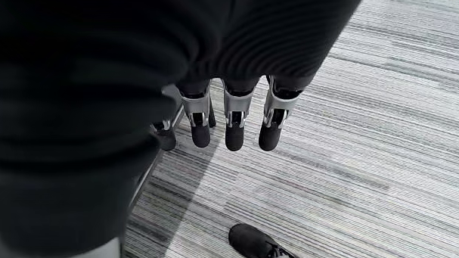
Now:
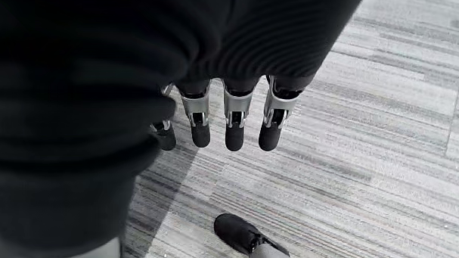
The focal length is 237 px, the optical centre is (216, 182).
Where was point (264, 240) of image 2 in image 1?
[281, 252]
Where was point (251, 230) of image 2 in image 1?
[268, 241]
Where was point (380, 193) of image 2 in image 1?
[399, 202]
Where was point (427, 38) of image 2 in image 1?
[440, 45]
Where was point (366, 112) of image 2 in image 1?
[381, 120]
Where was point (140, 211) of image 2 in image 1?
[153, 221]
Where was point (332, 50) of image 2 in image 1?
[344, 58]
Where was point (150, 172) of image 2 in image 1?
[162, 181]
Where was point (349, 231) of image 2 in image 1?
[368, 242]
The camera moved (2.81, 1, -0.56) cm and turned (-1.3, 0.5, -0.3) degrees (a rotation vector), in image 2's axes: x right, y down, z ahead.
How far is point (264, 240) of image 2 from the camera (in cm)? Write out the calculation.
Same point in image 1: (281, 252)
Lens distortion: small
With the camera's turn undone = (281, 252) rotated by (1.3, -0.5, 0.3) degrees = (278, 246)
Disparity in x = 278 − 264 = 14 px
Pixels from centre = 278 − 216 = 62 px
Depth = (focal length × move right − pixels from centre × move ahead) ÷ disparity = (237 × 2.81 − 62 × (-0.56)) ÷ 14 = (665.97 − (-34.72)) ÷ 14 = 700.69 ÷ 14 = 50.0 cm
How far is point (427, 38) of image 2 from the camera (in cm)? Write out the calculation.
Same point in image 1: (440, 45)
Lens distortion: small
With the camera's turn undone = (440, 45) rotated by (1.3, -0.5, 0.3) degrees = (440, 40)
Disparity in x = 440 − 427 = 13 px
Pixels from centre = 440 − 216 = 224 px
Depth = (focal length × move right − pixels from centre × move ahead) ÷ disparity = (237 × 2.81 − 224 × (-0.56)) ÷ 13 = (665.97 − (-125.44)) ÷ 13 = 791.41 ÷ 13 = 60.9 cm
